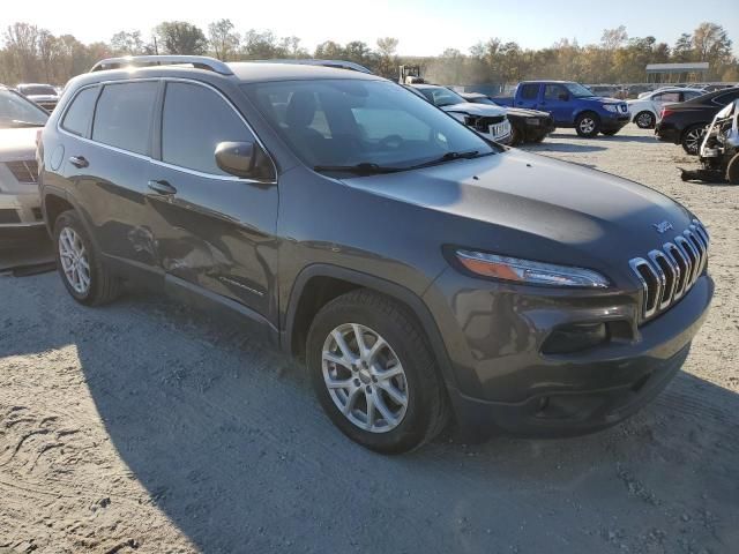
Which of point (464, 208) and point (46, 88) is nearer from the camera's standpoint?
point (464, 208)

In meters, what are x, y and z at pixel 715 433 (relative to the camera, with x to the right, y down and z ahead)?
(1.73, 0.78, 2.92)

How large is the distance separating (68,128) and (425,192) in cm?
329

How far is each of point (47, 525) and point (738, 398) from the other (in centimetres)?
349

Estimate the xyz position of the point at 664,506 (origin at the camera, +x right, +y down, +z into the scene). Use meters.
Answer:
(1.24, 0.96, 2.46)

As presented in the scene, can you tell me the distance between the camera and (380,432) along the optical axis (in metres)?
2.76

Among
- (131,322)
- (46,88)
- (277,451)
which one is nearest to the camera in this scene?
(277,451)

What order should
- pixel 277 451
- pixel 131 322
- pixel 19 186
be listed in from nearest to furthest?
pixel 277 451, pixel 131 322, pixel 19 186

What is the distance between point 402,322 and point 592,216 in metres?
0.93

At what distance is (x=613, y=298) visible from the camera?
7.16 ft

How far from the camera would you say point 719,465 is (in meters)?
2.69

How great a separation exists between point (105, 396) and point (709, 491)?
314 cm

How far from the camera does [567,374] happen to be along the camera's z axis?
2186mm

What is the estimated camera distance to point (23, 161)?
5699mm

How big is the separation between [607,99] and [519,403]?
61.5 ft

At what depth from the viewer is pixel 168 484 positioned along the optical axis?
2.66 metres

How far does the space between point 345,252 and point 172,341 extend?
2027 millimetres

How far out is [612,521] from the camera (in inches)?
94.0

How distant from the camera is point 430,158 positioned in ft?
10.7

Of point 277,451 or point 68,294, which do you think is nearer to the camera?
point 277,451

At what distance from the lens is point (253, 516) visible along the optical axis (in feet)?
8.08

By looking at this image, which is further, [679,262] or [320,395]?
[320,395]

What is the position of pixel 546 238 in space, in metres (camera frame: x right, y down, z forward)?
(0.69, -0.15, 2.27)
